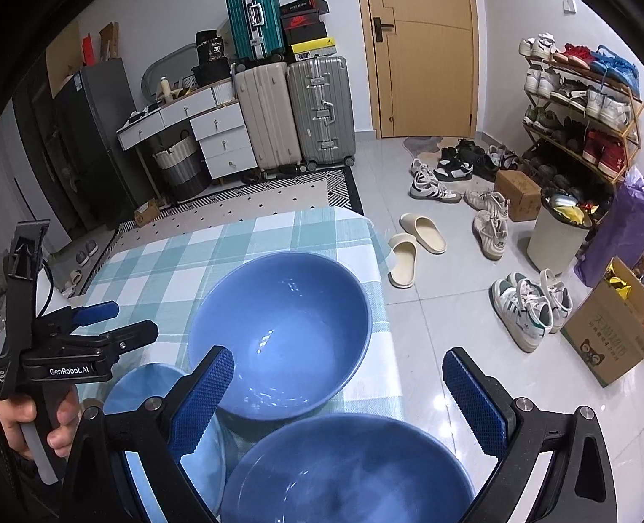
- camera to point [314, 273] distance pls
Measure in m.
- 0.27 m or so.
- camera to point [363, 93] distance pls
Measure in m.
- 1.68 m or so.
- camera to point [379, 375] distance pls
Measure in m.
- 0.24 m or so.
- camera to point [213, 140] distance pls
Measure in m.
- 1.44 m or so.
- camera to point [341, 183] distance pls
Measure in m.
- 1.44 m or so.
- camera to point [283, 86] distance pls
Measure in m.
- 1.23 m or so.
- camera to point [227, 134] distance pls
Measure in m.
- Looks like 1.42 m.
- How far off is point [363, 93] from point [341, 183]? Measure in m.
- approx 0.91 m
